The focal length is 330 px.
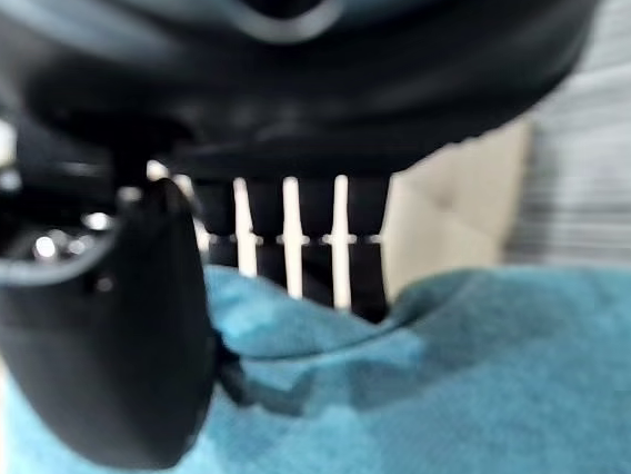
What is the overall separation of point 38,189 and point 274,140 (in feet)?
0.14

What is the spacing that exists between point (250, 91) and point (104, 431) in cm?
8.2

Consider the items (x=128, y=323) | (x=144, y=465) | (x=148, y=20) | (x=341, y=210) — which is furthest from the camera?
(x=341, y=210)

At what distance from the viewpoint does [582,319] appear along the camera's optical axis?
96 millimetres

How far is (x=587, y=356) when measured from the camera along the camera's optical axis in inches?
3.76

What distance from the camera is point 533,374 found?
0.10 m

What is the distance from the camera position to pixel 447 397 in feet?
0.32

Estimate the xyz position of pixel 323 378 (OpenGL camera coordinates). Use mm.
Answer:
(2, -41, -95)

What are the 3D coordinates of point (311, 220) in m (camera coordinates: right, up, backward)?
(-0.002, 0.006, -0.131)

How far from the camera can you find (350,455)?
3.46 inches

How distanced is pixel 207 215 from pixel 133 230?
5.0 cm

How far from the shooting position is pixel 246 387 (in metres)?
0.10

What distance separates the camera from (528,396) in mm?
97

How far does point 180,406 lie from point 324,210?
7.9 cm

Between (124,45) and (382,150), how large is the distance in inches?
2.17

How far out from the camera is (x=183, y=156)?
0.07m

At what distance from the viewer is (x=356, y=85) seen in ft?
0.17

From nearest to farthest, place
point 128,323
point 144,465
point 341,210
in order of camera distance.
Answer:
point 128,323
point 144,465
point 341,210

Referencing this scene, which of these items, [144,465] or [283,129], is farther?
[144,465]

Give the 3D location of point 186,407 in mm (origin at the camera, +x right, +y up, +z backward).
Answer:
(-33, -44, -85)

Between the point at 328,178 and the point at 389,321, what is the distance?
0.05 m

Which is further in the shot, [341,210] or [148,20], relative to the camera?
[341,210]
